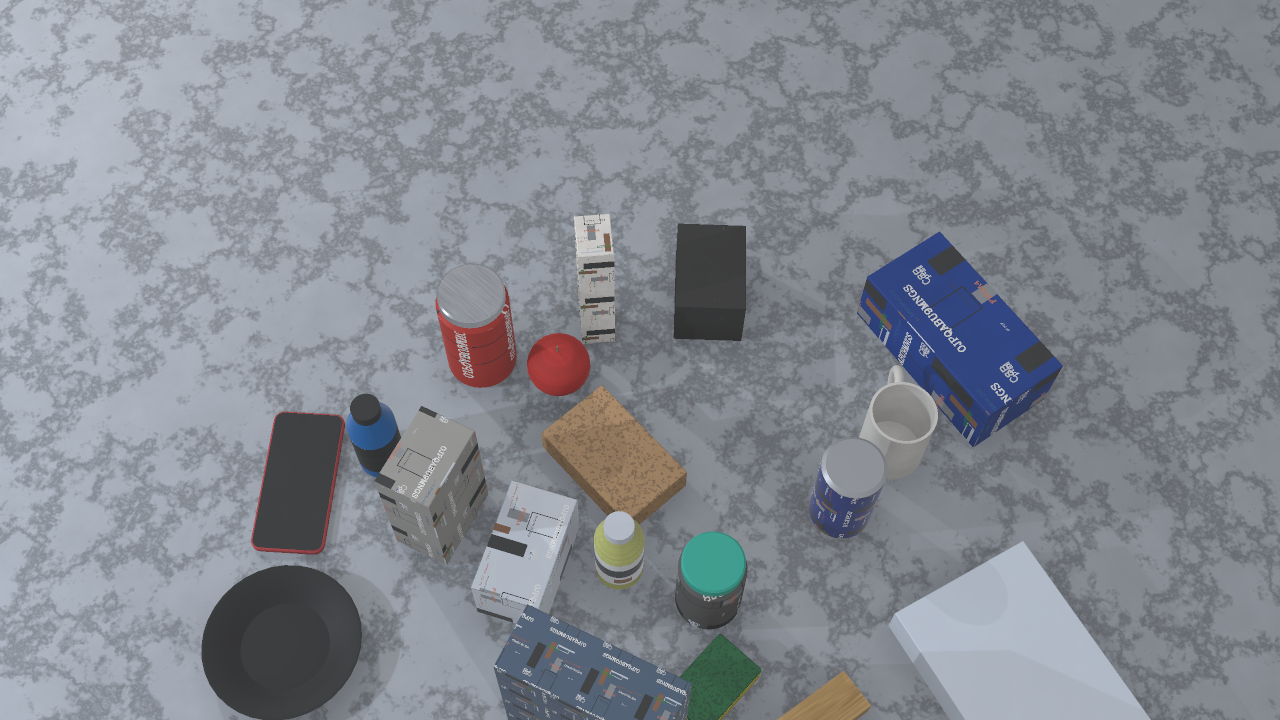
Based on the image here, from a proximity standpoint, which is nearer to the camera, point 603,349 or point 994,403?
point 994,403

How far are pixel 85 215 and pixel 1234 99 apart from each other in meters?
1.39

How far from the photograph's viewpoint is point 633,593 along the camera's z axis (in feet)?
5.11

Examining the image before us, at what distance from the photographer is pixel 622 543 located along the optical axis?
1.47 m

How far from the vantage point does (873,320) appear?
1.68 meters

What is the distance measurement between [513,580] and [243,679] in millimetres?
292

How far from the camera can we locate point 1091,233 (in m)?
1.76

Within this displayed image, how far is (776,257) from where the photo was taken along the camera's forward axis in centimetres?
174.4

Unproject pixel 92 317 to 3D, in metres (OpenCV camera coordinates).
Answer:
(-0.618, -0.048, 1.699)

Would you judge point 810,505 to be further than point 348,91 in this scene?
No

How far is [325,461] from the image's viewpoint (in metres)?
1.61

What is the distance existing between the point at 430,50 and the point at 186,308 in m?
0.45

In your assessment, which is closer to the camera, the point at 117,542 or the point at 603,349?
the point at 117,542

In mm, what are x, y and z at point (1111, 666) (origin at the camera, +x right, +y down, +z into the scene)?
(464, 302, 1483)

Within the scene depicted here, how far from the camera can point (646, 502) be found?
156.1 centimetres

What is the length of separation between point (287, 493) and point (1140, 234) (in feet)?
3.33

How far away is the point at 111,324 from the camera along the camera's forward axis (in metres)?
1.70
